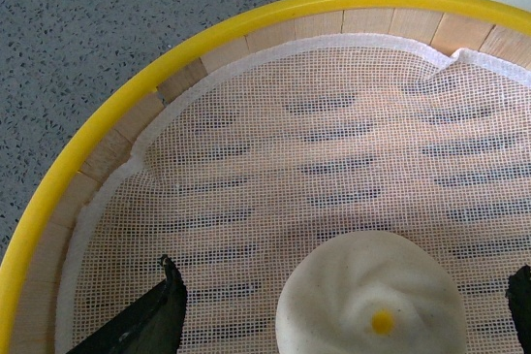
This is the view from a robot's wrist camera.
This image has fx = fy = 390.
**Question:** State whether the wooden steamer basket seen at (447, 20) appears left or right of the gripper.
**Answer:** Right for the wooden steamer basket seen at (447, 20).

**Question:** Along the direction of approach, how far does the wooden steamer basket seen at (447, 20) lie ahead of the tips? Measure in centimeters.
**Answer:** 7 cm from the fingertips.

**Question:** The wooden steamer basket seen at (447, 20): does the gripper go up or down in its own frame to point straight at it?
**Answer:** Move up.

